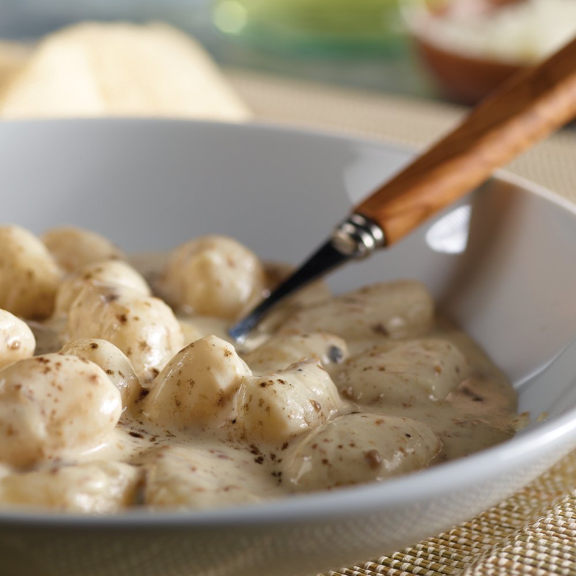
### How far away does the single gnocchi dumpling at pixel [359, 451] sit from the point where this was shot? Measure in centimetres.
It's 30.5 centimetres away.

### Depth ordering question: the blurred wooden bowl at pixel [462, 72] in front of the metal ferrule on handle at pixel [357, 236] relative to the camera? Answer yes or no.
No.

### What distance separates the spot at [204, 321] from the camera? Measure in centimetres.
The camera is 39.3 centimetres from the spot at [204, 321].

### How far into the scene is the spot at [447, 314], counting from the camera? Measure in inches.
Roughly 16.0 inches.

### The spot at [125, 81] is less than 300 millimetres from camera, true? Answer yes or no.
No.

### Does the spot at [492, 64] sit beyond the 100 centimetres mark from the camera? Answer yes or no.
No.

